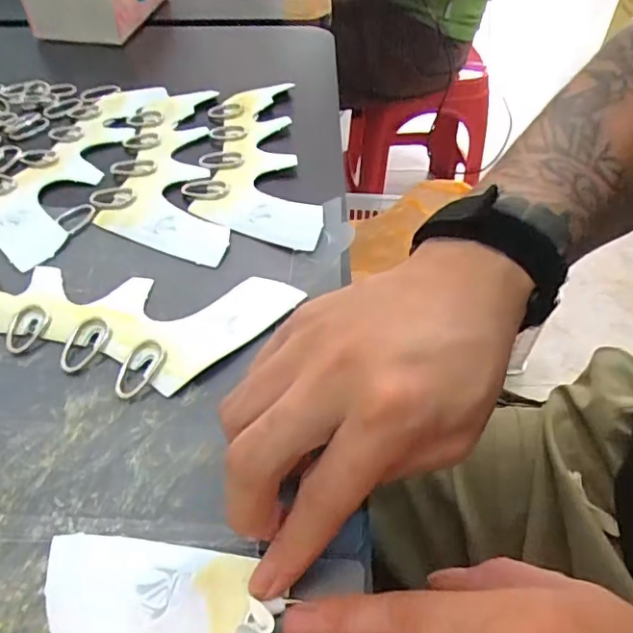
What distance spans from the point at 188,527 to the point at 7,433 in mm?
103

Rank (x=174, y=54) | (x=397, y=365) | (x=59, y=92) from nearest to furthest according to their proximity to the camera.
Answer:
(x=397, y=365) → (x=59, y=92) → (x=174, y=54)

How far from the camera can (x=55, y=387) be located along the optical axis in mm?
281

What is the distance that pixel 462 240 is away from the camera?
0.809ft

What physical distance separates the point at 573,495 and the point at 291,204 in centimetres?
27.9

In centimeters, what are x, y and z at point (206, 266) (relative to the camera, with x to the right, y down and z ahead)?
(-6.8, -3.1, 34.1)

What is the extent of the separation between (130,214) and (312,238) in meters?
0.124

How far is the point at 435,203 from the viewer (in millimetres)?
776

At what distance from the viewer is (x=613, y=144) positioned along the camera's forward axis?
10.84 inches

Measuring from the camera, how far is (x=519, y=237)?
0.247m

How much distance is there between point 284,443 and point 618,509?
0.273 meters

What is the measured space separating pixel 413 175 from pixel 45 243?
58.13 inches

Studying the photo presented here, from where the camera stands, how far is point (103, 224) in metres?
0.363

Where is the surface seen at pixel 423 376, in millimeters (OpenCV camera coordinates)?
(38, 21, 195)

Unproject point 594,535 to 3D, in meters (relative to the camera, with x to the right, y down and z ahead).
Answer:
(0.180, 0.142, 0.356)

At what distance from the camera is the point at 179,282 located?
0.333 m

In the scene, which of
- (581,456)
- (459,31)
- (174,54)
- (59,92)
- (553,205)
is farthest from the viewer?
(459,31)

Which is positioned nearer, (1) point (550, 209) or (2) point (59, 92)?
(1) point (550, 209)

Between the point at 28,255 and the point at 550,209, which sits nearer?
the point at 550,209

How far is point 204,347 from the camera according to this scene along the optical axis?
290 mm

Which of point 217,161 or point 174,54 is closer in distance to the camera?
point 217,161

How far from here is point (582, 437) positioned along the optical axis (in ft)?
1.311

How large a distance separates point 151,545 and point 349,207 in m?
1.095
